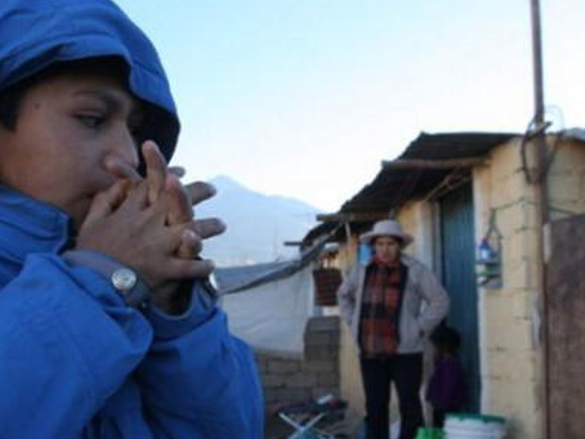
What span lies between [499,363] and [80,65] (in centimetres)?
594

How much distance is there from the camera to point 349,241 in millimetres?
11347

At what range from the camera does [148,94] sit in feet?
3.79

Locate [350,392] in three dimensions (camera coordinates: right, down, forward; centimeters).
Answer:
(82, 244, 1130)

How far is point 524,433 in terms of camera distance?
19.9 ft

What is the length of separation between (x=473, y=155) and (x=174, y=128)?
222 inches

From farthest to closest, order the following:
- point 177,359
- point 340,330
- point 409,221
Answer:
point 340,330 → point 409,221 → point 177,359

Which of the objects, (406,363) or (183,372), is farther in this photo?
(406,363)

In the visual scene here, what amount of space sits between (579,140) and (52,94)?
5.38 meters

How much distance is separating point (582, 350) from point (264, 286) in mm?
6246

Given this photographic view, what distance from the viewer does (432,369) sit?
312 inches

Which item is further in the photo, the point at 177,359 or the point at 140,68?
the point at 140,68

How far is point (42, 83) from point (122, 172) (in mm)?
175

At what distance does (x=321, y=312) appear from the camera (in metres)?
13.7

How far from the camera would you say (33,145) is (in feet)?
3.39

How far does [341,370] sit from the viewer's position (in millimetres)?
12327

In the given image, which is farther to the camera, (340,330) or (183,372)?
(340,330)

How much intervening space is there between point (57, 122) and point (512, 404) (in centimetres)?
583

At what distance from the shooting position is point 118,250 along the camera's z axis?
0.89 metres

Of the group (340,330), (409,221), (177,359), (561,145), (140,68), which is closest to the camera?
(177,359)

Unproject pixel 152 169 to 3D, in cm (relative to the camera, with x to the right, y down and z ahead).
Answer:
(-16, -6, 93)

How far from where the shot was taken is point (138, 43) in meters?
1.16

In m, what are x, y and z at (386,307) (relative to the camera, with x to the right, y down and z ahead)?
(0.80, 0.76, 6.91)
